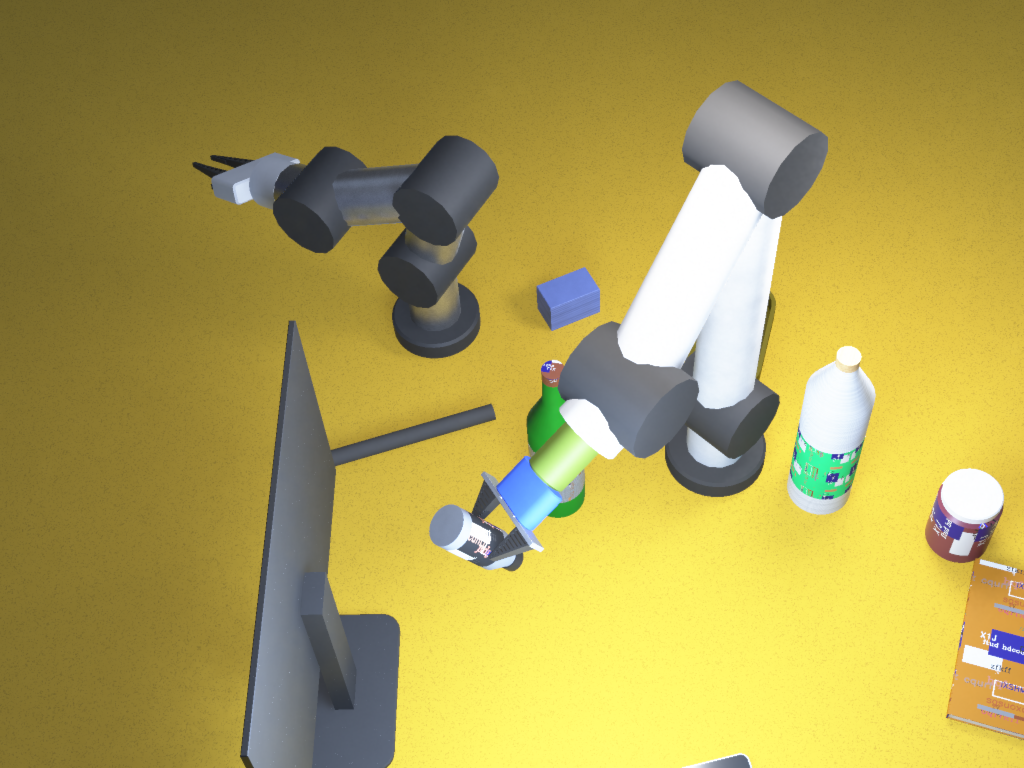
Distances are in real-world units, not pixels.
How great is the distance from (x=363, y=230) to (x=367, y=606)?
0.686 m

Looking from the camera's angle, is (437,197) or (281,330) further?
(281,330)

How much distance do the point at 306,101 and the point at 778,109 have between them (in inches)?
47.51

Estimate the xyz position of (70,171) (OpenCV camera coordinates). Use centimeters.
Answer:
(-75.6, -36.4, 250.7)

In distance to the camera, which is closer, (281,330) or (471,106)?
(281,330)

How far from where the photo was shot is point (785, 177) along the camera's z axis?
1570mm

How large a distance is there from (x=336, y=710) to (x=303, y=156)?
3.345 feet

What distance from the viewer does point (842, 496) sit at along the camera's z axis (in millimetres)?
2019

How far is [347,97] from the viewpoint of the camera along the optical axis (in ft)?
8.469

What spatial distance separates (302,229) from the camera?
204.2 centimetres

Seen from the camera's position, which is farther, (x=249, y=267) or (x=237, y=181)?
(x=249, y=267)

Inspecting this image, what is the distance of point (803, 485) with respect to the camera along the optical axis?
2.007 m

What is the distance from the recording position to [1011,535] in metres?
2.011

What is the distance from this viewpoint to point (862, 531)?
2.026 m

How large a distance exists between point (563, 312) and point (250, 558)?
596 mm

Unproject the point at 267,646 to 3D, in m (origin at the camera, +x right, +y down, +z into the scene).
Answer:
(-0.251, 0.269, 1.501)

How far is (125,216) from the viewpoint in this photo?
244.0cm
